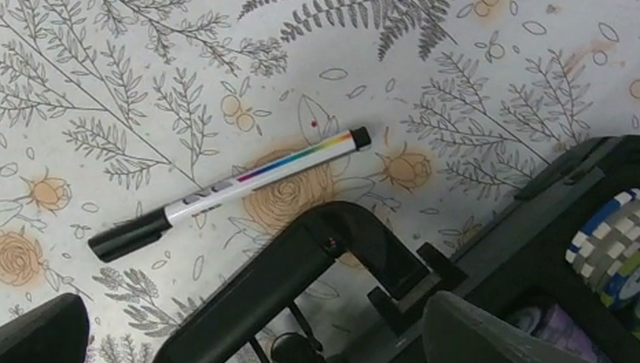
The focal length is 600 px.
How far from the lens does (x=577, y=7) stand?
28.1 centimetres

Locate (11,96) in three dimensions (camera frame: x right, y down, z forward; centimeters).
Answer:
(-15.0, -4.1, 27.8)

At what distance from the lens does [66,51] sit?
277 mm

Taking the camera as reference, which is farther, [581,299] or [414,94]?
[414,94]

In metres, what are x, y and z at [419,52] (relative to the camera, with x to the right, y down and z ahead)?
(0.044, -0.057, 0.280)

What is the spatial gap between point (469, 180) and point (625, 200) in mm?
70

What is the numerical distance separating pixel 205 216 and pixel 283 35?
0.092 meters

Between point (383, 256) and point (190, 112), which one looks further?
point (190, 112)

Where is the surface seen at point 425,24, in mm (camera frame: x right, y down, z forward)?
(46, -70, 280)

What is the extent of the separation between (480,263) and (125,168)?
6.54 inches

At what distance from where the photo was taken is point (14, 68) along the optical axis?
0.277 meters

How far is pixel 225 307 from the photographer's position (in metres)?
0.264

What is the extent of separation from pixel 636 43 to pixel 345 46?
0.127 meters

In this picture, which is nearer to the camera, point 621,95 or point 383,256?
point 383,256

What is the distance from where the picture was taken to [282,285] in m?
0.258

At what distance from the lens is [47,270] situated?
0.924 ft

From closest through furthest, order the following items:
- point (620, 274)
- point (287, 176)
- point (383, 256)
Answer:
1. point (620, 274)
2. point (383, 256)
3. point (287, 176)

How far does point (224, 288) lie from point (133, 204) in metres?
0.061

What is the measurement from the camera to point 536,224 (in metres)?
0.233

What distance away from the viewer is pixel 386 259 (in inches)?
9.72

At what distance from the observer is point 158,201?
282 mm

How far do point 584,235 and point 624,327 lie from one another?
4.1 cm

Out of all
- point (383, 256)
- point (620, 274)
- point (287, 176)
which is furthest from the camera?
point (287, 176)
